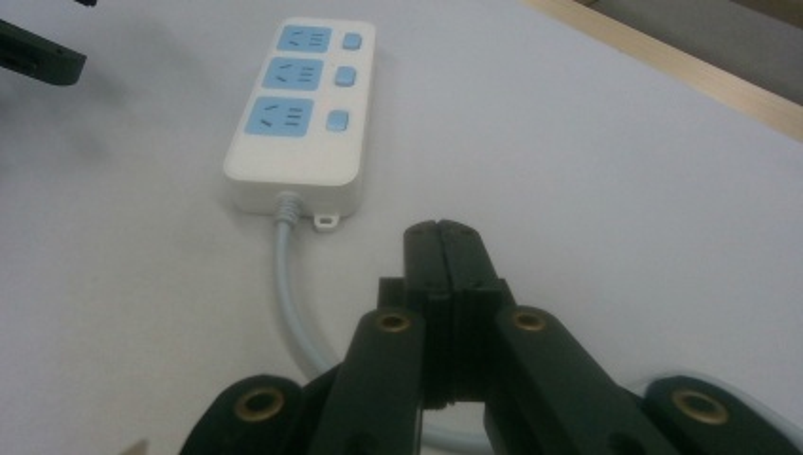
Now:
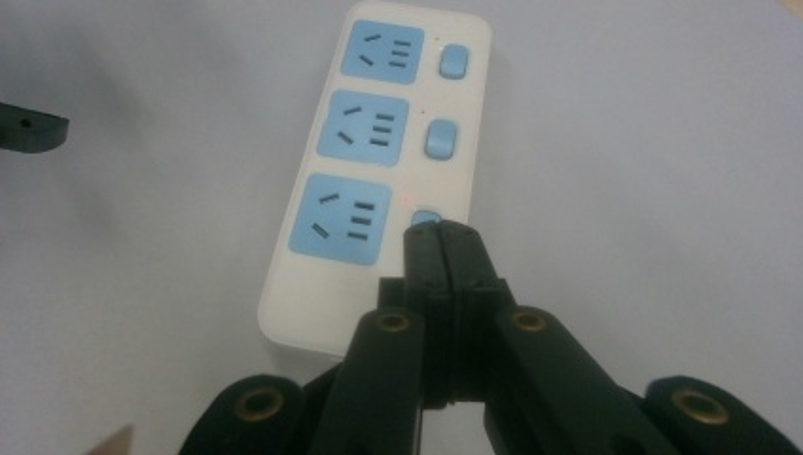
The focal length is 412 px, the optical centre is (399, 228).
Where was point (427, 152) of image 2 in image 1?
[336, 83]
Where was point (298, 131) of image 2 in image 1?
[247, 98]
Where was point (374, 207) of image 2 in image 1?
[302, 110]
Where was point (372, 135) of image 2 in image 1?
[299, 77]
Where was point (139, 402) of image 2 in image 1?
[125, 255]
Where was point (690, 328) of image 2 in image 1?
[531, 184]
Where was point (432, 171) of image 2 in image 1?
[341, 92]
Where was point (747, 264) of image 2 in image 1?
[563, 149]
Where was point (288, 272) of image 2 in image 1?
[244, 143]
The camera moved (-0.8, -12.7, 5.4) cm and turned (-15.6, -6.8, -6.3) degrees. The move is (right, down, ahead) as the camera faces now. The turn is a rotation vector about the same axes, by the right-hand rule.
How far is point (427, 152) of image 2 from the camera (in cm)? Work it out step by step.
In image 1: (336, 83)
Lens distortion: small
Corrected for the turn = (336, 83) rotated by (15.6, 6.8, 6.3) degrees = (405, -62)
Disparity in y = -62 − 152 = -214 px
Pixels from centre = -62 − 228 = -290 px
Depth = (focal length × move down − pixels from centre × move ahead) ÷ disparity = (412 × (-12.7) − (-290) × 5.4) ÷ (-214) = (-5232.4 − (-1566)) ÷ (-214) = -3666.4 ÷ (-214) = 17.1 cm
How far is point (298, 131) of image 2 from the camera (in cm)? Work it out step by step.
In image 1: (247, 98)
Lens distortion: small
Corrected for the turn = (247, 98) rotated by (15.6, 6.8, 6.3) degrees = (307, -49)
Disparity in y = -49 − 131 = -180 px
Pixels from centre = -49 − 228 = -277 px
Depth = (focal length × move down − pixels from centre × move ahead) ÷ disparity = (412 × (-12.7) − (-277) × 5.4) ÷ (-180) = (-5232.4 − (-1495.8)) ÷ (-180) = -3736.6 ÷ (-180) = 20.8 cm
